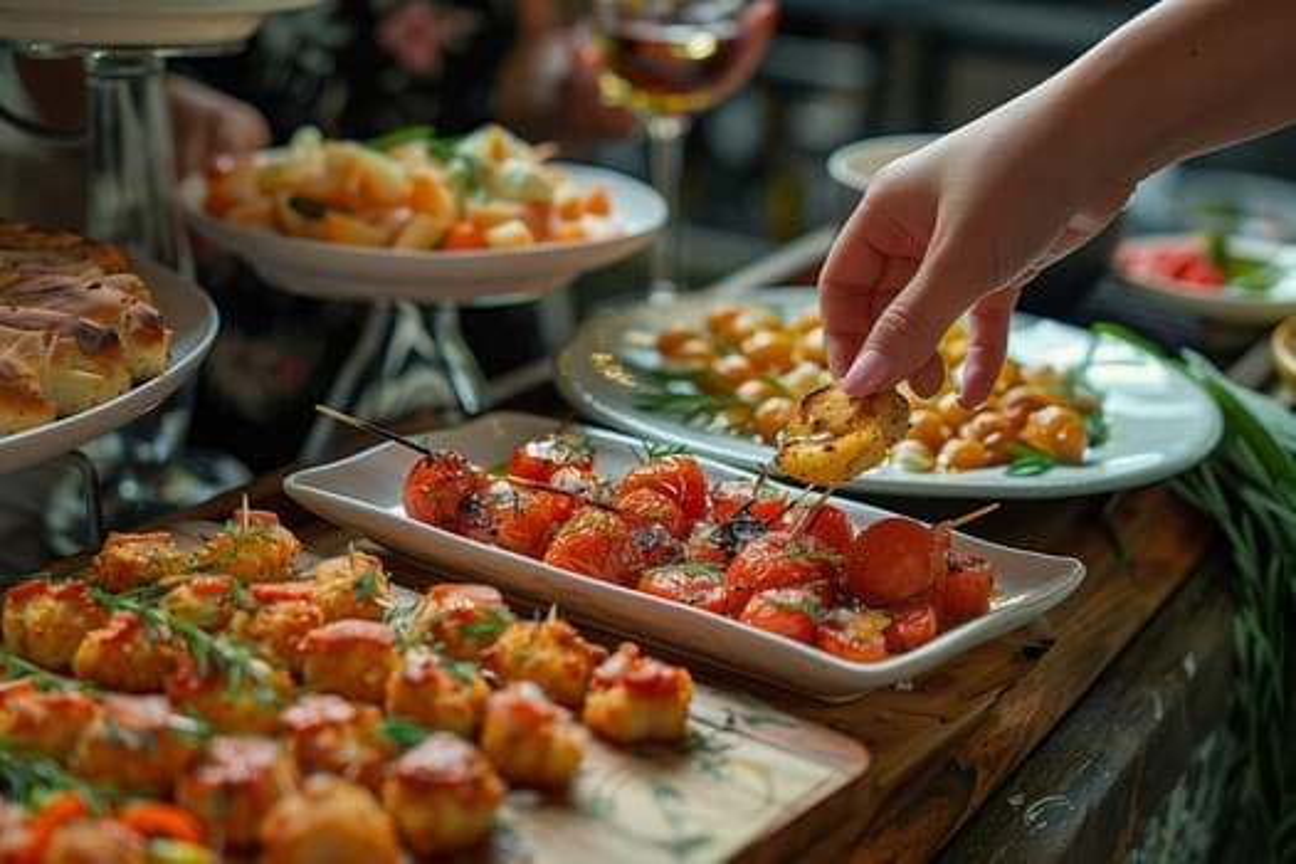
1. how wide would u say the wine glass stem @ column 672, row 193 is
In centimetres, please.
1.0 cm
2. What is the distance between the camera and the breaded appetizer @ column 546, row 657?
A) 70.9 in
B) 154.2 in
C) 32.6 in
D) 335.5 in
C
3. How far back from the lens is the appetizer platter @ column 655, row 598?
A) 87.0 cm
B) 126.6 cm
A
